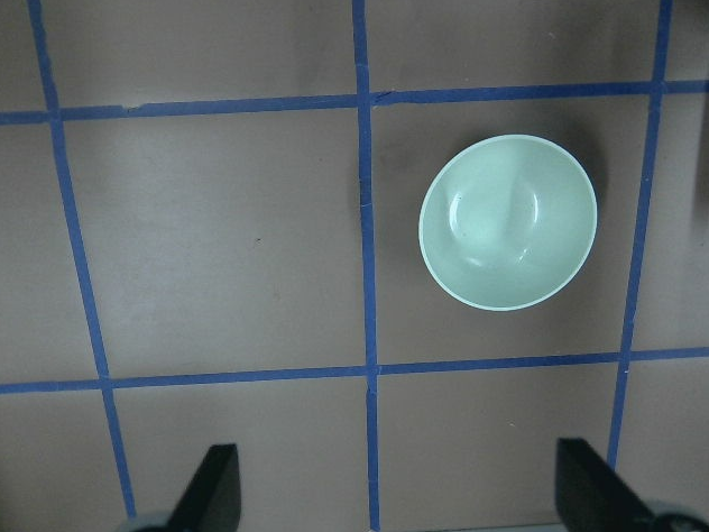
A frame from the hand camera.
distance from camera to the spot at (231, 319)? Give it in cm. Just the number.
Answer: 46.5
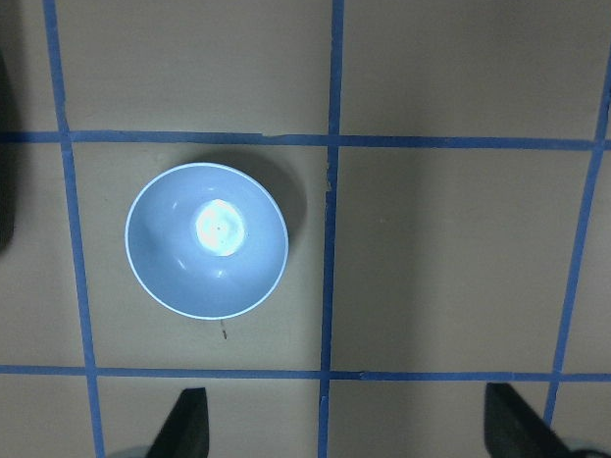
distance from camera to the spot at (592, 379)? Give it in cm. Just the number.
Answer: 47.2
